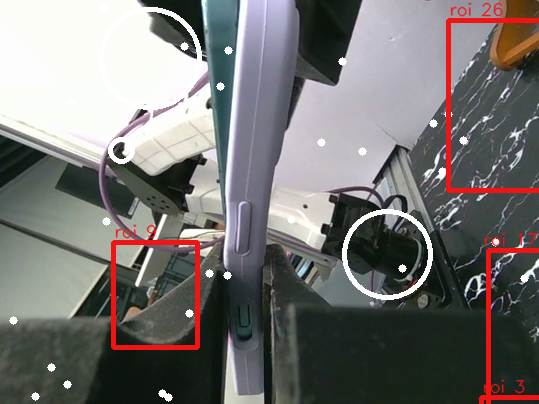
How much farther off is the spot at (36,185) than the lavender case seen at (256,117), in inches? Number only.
132.5

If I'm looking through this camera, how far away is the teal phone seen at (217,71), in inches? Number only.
3.7

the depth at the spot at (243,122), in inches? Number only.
3.4

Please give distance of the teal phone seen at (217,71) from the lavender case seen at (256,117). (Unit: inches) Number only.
0.7

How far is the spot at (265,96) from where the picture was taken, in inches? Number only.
3.4

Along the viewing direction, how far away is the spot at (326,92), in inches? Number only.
29.8

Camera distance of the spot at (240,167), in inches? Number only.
3.6

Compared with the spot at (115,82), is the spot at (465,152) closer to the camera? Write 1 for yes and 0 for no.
1

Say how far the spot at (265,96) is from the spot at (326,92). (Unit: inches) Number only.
27.8

